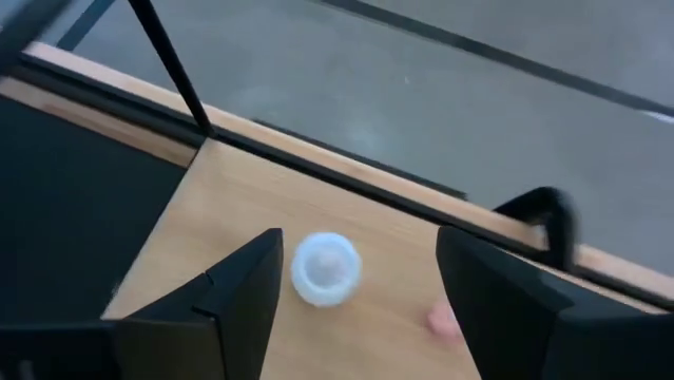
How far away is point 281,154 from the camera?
0.274m

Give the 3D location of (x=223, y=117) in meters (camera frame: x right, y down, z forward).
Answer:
(-0.097, -0.062, 0.292)

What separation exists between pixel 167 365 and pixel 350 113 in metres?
1.275

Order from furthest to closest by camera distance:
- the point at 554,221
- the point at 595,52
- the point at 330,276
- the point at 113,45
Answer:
the point at 595,52
the point at 113,45
the point at 554,221
the point at 330,276

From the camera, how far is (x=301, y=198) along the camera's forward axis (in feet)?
0.757

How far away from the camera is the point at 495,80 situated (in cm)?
140.2

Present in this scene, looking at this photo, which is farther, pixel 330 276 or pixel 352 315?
pixel 352 315

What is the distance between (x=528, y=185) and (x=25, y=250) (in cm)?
136.1

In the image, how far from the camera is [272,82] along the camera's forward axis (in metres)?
1.300

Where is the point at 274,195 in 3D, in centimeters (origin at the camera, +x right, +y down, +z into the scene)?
(-4.2, 0.4, 23.0)

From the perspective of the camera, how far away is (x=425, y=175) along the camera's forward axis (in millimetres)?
1215

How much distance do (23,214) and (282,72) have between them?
3.818ft

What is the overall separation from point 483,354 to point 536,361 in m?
0.020

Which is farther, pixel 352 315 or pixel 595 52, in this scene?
pixel 595 52

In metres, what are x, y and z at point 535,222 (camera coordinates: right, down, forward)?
(0.157, 0.025, 0.272)

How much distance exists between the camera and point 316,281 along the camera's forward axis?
0.157 meters

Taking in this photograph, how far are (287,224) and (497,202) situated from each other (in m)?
1.148

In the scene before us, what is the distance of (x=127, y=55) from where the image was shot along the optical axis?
131.7cm

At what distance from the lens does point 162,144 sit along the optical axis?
0.284m

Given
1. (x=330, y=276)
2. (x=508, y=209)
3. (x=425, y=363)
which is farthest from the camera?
(x=508, y=209)

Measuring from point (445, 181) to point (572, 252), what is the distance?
1002mm

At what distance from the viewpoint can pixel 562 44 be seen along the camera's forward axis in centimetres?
150.9

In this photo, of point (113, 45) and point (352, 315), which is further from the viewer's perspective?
point (113, 45)
